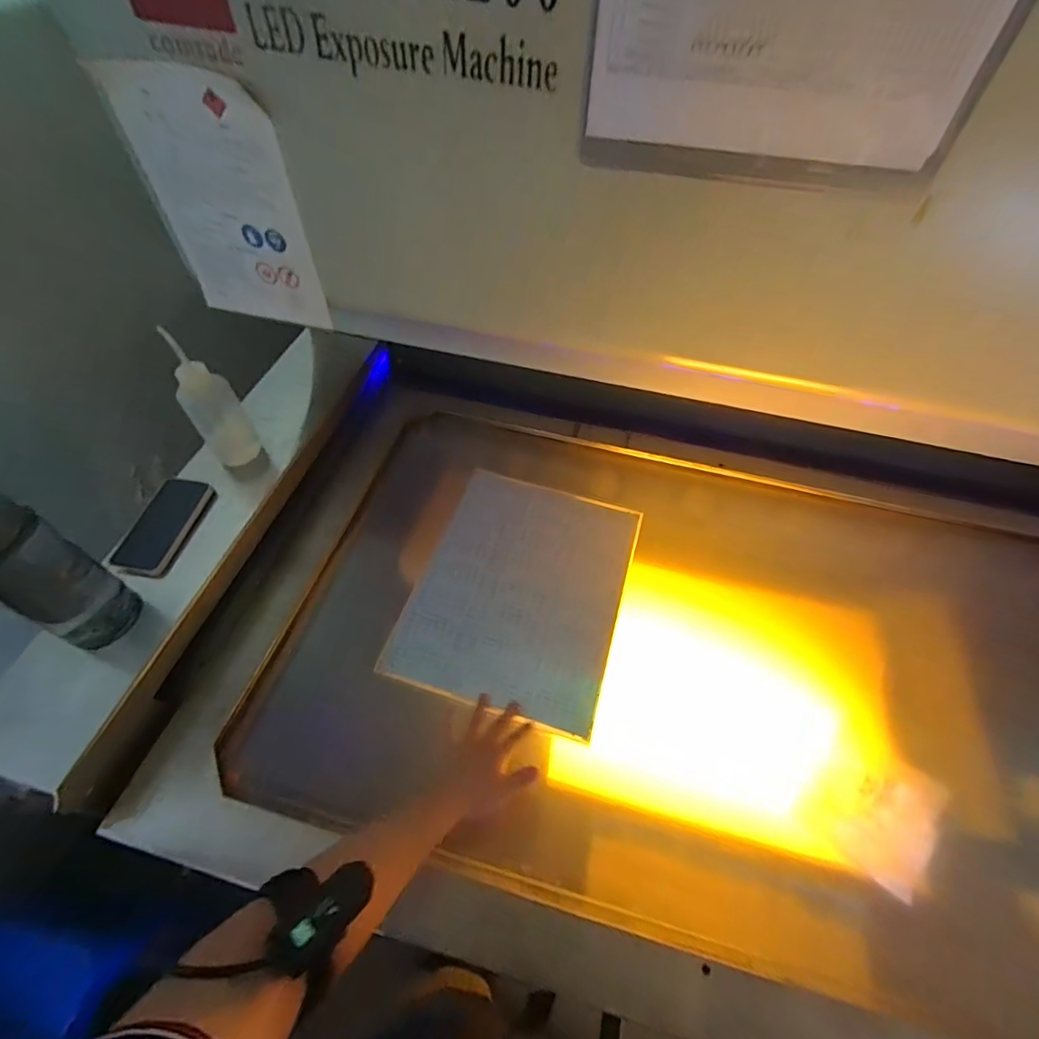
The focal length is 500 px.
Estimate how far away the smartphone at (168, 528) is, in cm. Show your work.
Edges: (199, 481), (130, 575)
True size parallel to the image plane ~ 16.7 cm
Size in the image = sqrt((199 - 130)**2 + (575 - 481)**2) = 117 px
Depth = focal length * true size / size in the image = 500 * 16.7 / 117 = 71.4 cm
